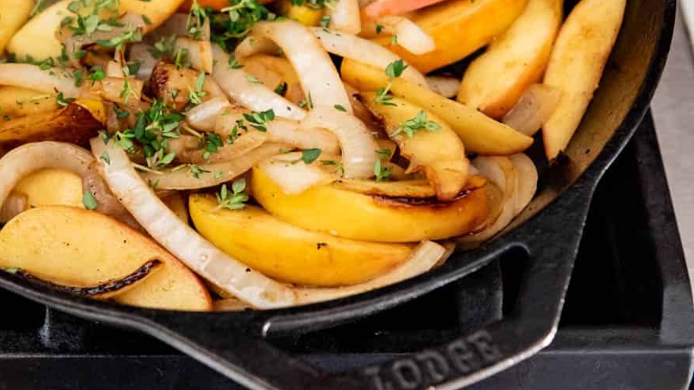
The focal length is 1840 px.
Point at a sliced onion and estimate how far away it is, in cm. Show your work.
Location: (185, 235)
Edges: (92, 150), (285, 307)
Size in the image = sqrt((285 - 92)**2 + (307 - 150)**2) = 249 px
True size ~ 8.4 cm
Distance from the camera = focal length * true size / size in the image = 1840 * 8.4 / 249 = 62.1 cm
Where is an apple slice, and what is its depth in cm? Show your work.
Location: (373, 207)
Edges: (255, 196), (483, 216)
Size in the image = sqrt((483 - 255)**2 + (216 - 196)**2) = 229 px
True size ~ 7.8 cm
Distance from the camera = focal length * true size / size in the image = 1840 * 7.8 / 229 = 62.7 cm
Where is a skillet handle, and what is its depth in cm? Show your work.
Location: (400, 370)
Edges: (218, 370), (561, 298)
Size in the image = sqrt((561 - 218)**2 + (370 - 298)**2) = 350 px
True size ~ 10.5 cm
Distance from the camera = focal length * true size / size in the image = 1840 * 10.5 / 350 = 55.2 cm
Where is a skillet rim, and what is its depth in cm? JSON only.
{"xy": [235, 318], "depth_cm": 55.8}
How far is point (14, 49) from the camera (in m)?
0.692
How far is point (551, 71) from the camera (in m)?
0.677
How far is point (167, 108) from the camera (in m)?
0.660
